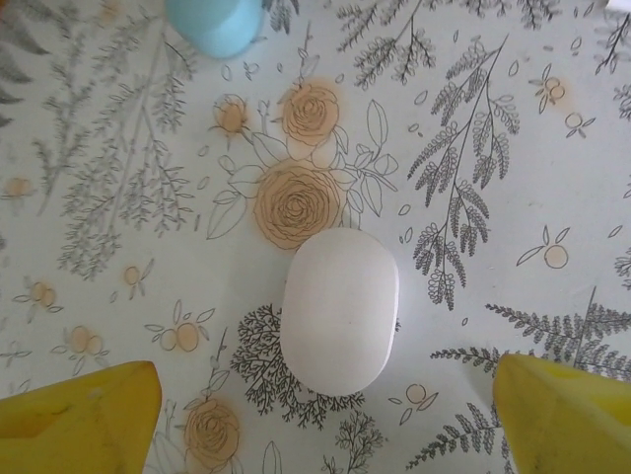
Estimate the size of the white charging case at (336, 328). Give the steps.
Actual span ≈ 5.8 cm
Edge pixels: (327, 395), (351, 229)
Span in pixels = √((351 − 327)² + (395 − 229)²) = 168 px
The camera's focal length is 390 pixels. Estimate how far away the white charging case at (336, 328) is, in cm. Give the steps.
Distance = focal length × actual span ÷ span in pixels = 390 × 5.8 ÷ 168 = 13.5 cm
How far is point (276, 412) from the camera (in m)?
0.161
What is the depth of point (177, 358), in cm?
17.5
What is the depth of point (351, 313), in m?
0.132
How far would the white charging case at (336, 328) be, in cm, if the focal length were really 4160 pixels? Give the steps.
Distance = focal length × actual span ÷ span in pixels = 4160 × 5.8 ÷ 168 = 143.6 cm
